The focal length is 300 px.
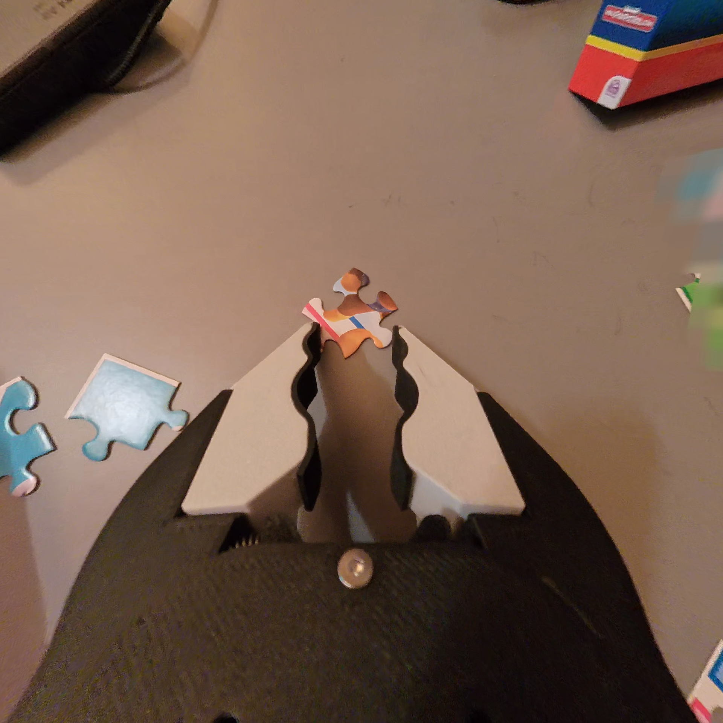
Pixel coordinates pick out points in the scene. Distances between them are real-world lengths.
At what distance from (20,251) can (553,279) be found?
10.99 inches

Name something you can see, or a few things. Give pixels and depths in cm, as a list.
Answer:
- black power brick (58, 66): 15.7 cm
- grey table (469, 196): 17.6 cm

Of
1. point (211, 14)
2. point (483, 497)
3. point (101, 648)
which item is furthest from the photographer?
point (211, 14)

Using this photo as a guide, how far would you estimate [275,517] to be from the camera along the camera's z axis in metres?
0.06

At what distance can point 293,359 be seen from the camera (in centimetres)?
10.9

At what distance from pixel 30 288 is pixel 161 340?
7.0 centimetres

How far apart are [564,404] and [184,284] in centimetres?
20.2

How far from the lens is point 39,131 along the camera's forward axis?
6.62 inches

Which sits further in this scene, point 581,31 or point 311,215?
point 581,31

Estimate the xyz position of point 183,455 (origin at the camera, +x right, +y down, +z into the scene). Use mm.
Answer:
(-43, 23, 74)

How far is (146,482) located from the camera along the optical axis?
68 mm

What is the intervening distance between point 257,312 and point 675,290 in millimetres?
230

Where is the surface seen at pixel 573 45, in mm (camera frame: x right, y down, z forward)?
(143, -214, 205)

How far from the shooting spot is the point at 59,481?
0.434 ft

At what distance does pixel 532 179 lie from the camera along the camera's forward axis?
0.593 ft

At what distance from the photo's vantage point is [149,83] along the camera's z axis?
180 mm

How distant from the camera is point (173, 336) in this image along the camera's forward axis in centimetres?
14.9
